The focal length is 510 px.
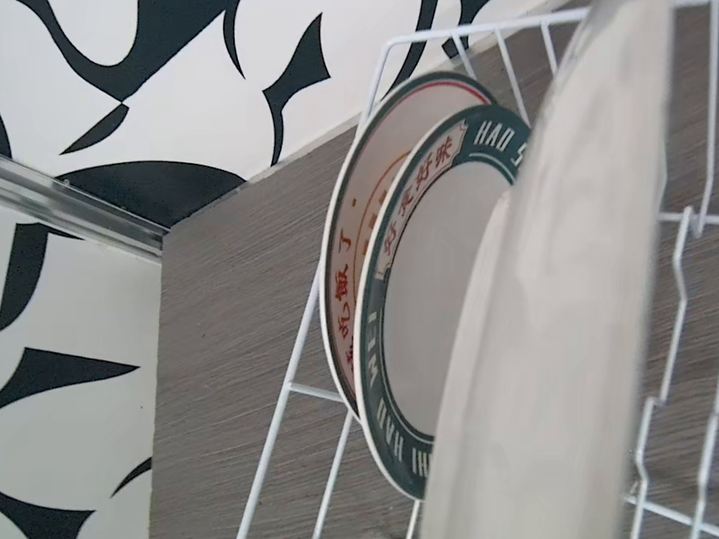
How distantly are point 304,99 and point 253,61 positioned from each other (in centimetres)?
5.8

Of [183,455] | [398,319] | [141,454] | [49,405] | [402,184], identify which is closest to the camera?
[402,184]

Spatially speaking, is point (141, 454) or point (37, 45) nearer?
point (37, 45)

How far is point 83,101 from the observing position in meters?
0.510

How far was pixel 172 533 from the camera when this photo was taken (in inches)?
18.62

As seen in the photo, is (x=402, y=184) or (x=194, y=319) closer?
(x=402, y=184)

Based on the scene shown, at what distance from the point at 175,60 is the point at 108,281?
274mm

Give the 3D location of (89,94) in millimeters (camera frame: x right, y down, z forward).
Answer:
(-235, -144, 504)

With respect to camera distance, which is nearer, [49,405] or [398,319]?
[398,319]

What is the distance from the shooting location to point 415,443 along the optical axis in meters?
0.228

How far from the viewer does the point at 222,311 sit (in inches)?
20.50

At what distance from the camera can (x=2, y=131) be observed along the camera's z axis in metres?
0.536

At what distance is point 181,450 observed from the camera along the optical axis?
0.499 m

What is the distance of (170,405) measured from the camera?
52.8cm

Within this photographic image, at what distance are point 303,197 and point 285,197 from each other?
2.4 centimetres

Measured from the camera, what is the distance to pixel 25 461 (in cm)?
51.3

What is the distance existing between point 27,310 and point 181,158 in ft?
0.679

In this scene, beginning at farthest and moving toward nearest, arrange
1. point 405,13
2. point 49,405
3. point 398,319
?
point 49,405
point 405,13
point 398,319

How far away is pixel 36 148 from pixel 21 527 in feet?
1.093

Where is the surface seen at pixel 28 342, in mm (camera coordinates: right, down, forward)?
(-319, 70, 549)

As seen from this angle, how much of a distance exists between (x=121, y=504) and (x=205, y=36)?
0.441 metres

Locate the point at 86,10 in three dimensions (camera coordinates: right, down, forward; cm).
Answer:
(-20.4, -18.4, 43.7)

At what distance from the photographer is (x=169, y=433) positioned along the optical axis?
515mm
